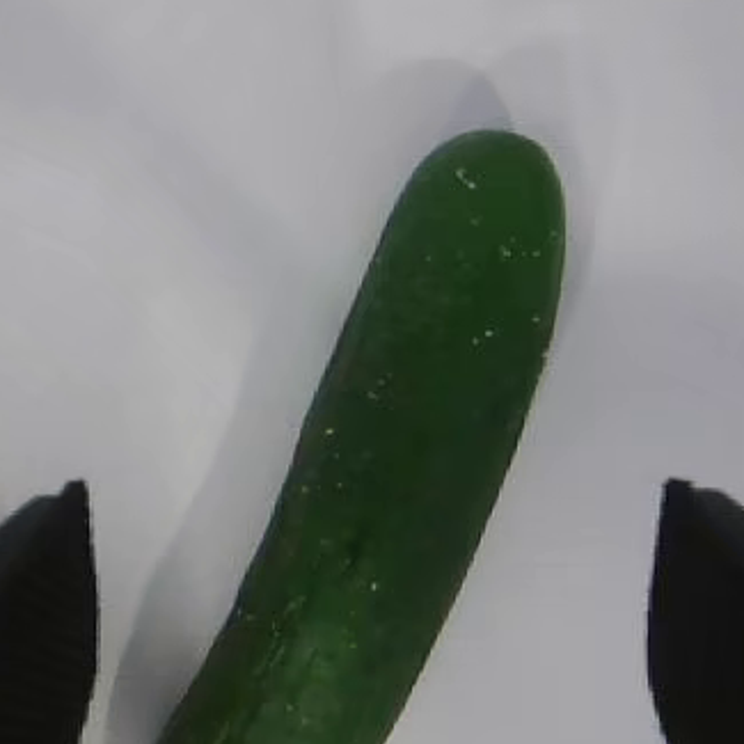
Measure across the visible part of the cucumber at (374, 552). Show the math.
Physical size ≈ 4.0 cm
Endpoints: (275, 508), (459, 590)
Size in pixels = √((459 - 275)² + (590 - 508)²) = 201 px
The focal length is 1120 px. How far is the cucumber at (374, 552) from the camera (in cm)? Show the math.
Depth = focal length · physical size / size in pixels = 1120 · 4.0 / 201 = 22.3 cm
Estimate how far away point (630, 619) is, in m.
0.108
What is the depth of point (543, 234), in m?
0.226
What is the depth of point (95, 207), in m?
0.255
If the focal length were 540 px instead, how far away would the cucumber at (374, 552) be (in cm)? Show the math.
Depth = focal length · physical size / size in pixels = 540 · 4.0 / 201 = 10.7 cm
